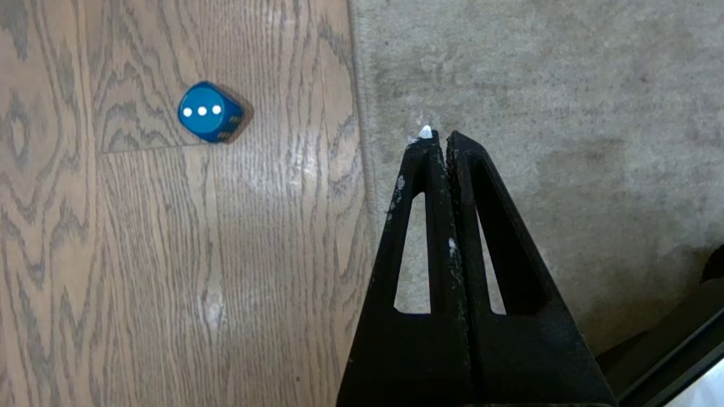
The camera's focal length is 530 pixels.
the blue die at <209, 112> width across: 5.8 cm
